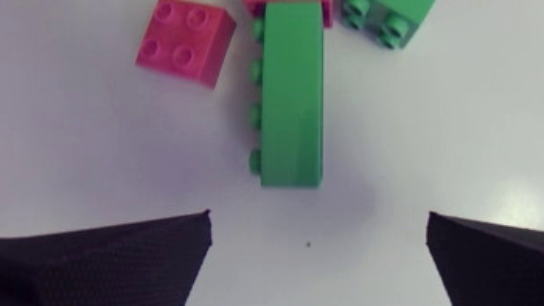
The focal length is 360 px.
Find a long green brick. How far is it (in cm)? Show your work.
Location: (286, 72)
Edges: (285, 2), (285, 185)
Apparent size = 185 - 2 = 183 px
True size ~ 6.1 cm
Distance from the camera = focal length * true size / apparent size = 360 * 6.1 / 183 = 12.0 cm
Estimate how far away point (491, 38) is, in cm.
14.3
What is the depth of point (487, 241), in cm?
7.7
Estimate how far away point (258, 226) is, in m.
0.141
